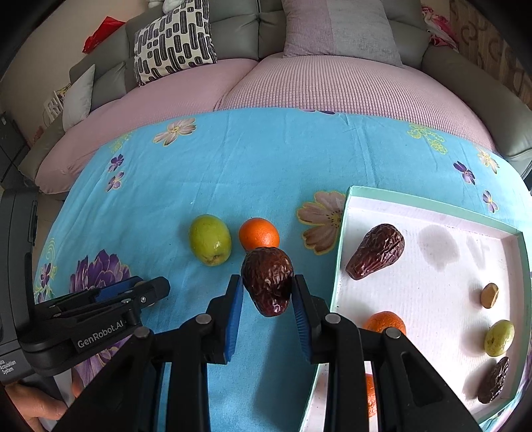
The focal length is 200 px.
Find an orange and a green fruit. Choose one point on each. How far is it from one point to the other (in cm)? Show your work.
Orange: pixel (259, 234), depth: about 16.6 cm
Green fruit: pixel (210, 239), depth: about 16.8 cm
Offset in the image plane: about 4.2 cm
Depth offset = 16.8 - 16.6 = 0.2 cm
Total distance = sqrt(offset in the image plane^2 + depth offset^2) = sqrt(4.2^2 + 0.2^2) = 4.2 cm
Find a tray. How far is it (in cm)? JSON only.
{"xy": [432, 207], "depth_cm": 15.4}
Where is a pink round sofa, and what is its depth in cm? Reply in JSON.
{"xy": [299, 83], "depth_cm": 35.8}
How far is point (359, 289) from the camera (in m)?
0.153
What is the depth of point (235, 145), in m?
0.266
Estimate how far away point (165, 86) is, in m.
0.512
